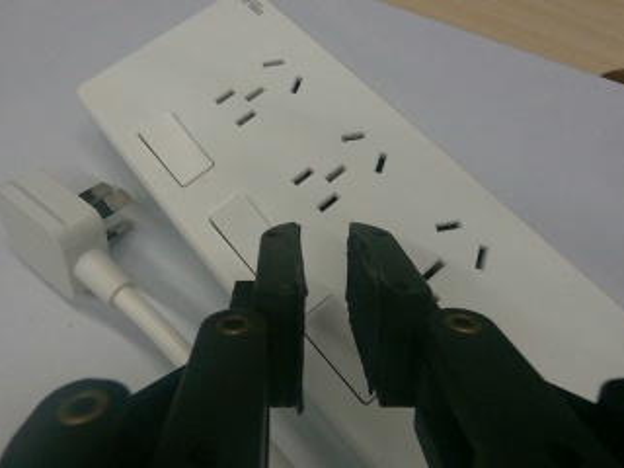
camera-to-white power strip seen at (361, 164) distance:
0.144 m
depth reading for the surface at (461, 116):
0.181 m
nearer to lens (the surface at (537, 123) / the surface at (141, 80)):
the surface at (141, 80)
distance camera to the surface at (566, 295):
0.128 m
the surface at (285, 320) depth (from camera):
0.074 m
